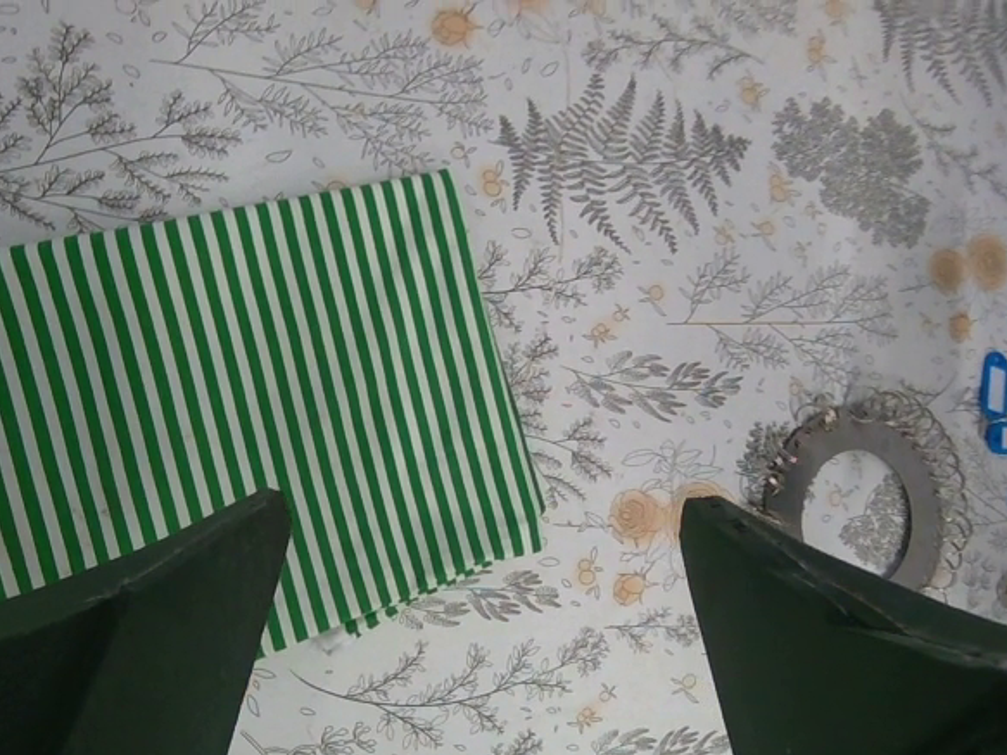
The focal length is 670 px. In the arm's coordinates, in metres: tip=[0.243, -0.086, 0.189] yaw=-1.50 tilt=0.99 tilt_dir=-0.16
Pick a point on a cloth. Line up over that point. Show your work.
Cloth: at (145, 375)
Spot straight below the gripper: (366, 489)
Gap right in the picture ≈ -0.093 m
Gap up in the picture ≈ 0.048 m
Picture right, in the arm's axes = (cos(yaw), sin(yaw)) = (cos(-1.50), sin(-1.50)) = (0.071, -0.997)
Picture up, in the arm's axes = (-sin(yaw), cos(yaw)) = (0.997, 0.071)
Move = gap right × picture right + gap up × picture up = -0.093 × (0.071, -0.997) + 0.048 × (0.997, 0.071) = (0.041, 0.096) m
Goal = tip + move = (0.243, -0.086) + (0.041, 0.096) = (0.284, 0.010) m
Length of the move = √(0.041² + 0.096²) = 0.104 m
Lined up already (within 0.02 m)? 0.104 ≥ 0.02, so no
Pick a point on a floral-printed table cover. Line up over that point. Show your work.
Floral-printed table cover: at (748, 208)
Spot straight below the gripper: (366, 489)
Gap right in the picture ≈ 0.219 m
Gap up in the picture ≈ 0.163 m
Picture right, in the arm's axes = (cos(yaw), sin(yaw)) = (cos(-1.50), sin(-1.50)) = (0.071, -0.997)
Picture up, in the arm's axes = (-sin(yaw), cos(yaw)) = (0.997, 0.071)
Move = gap right × picture right + gap up × picture up = 0.219 × (0.071, -0.997) + 0.163 × (0.997, 0.071) = (0.178, -0.207) m
Goal = tip + move = (0.243, -0.086) + (0.178, -0.207) = (0.421, -0.293) m
Length of the move = √(0.178² + (-0.207)²) = 0.273 m
Lined up already (within 0.02 m)? 0.273 ≥ 0.02, so no
